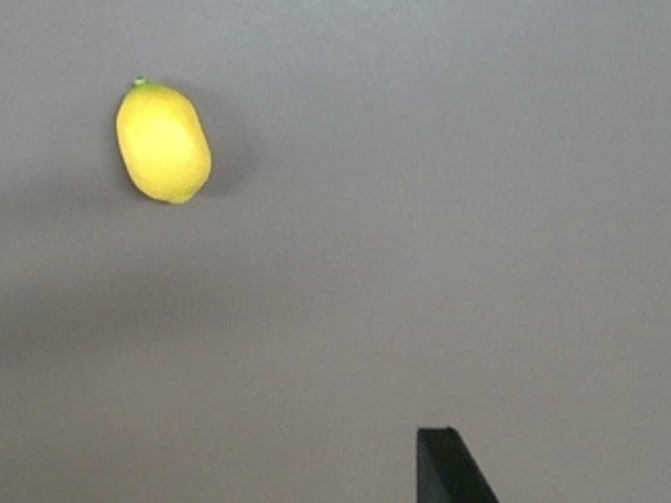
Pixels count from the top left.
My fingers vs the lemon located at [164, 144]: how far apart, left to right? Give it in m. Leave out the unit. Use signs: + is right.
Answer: -0.036
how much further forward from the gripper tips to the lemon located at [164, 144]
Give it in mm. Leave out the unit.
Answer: 382
